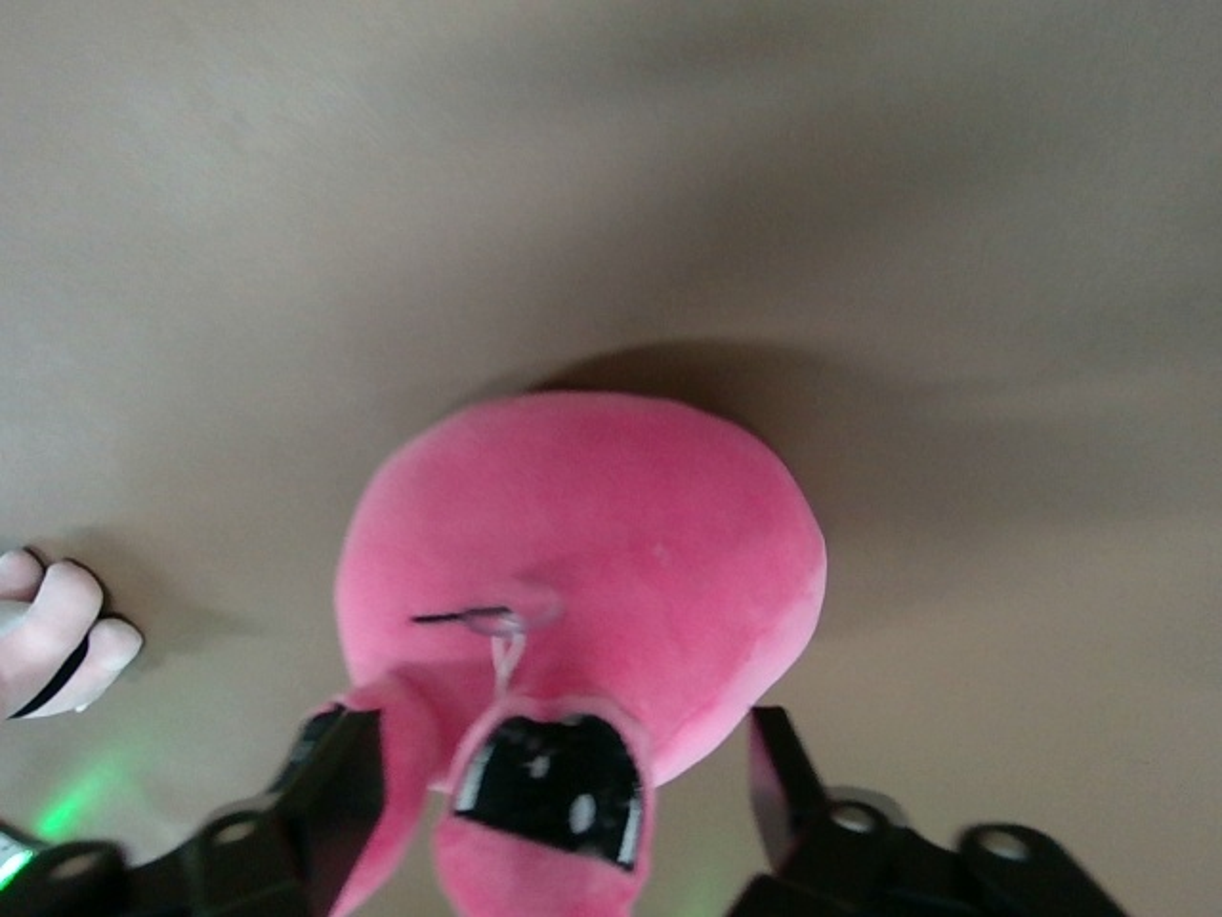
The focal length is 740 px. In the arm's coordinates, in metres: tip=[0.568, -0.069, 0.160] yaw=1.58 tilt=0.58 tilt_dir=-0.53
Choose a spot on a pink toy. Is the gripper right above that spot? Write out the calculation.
Pink toy: pixel (583, 574)
Spot straight below the gripper: (641, 559)
Error right in the picture: about -0.014 m
Error up in the picture: about -0.002 m
Picture right, in the arm's axes = (cos(yaw), sin(yaw)) = (cos(1.58), sin(1.58)) = (-0.009, 1.000)
Picture up, in the arm's axes = (-sin(yaw), cos(yaw)) = (-1.000, -0.009)
Move = error right * picture right + error up * picture up = -0.014 * (-0.009, 1.000) + (-0.002) * (-1.000, -0.009) = (0.002, -0.014) m
New position = tip + move = (0.568, -0.069) + (0.002, -0.014) = (0.570, -0.083) m
Distance to move = sqrt(0.002^2 + (-0.014)^2) = 0.014 m
Lined up (within 0.02 m)? 0.014 < 0.02, so yes
